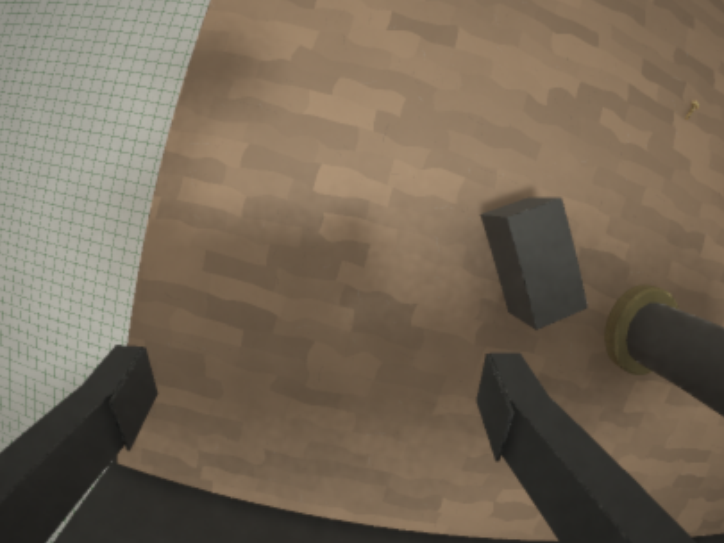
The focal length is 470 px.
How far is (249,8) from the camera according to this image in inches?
13.53

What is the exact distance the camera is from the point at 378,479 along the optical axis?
1.367ft

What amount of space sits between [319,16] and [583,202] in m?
0.284

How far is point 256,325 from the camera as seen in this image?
385 mm

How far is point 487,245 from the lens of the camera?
39.1cm

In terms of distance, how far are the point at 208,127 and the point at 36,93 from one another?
91.8 centimetres

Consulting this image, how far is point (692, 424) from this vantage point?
0.446m

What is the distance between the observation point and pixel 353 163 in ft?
1.218

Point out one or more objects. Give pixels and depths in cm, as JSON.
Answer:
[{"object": "block", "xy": [535, 259], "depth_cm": 33.3}]

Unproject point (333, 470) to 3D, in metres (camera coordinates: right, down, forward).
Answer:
(-0.026, 0.187, 0.411)

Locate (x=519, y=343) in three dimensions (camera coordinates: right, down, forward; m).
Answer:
(0.144, 0.065, 0.407)

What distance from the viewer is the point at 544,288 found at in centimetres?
33.7

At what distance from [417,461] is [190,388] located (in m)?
0.222

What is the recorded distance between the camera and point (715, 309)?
0.424m
